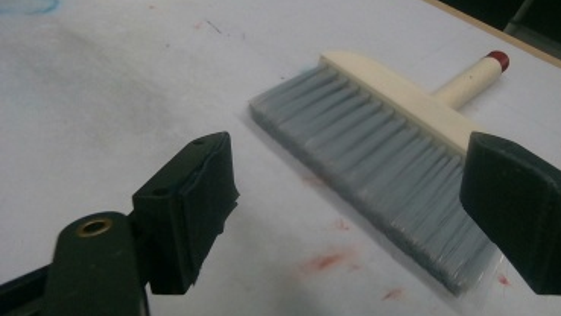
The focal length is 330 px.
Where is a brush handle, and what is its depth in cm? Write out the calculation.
Pixel: (478, 78)
Edge pixels: (466, 70), (481, 91)
Apparent span = √((481 − 466)² + (91 − 70)²) = 26 px
Physical span ≈ 2.0 cm
Distance from the camera = focal length × physical span ÷ apparent span = 330 × 2.0 ÷ 26 = 25.4 cm
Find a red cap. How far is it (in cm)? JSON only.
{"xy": [500, 55], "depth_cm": 29.8}
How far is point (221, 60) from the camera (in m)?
0.236
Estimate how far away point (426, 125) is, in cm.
19.7
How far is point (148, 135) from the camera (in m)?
0.173
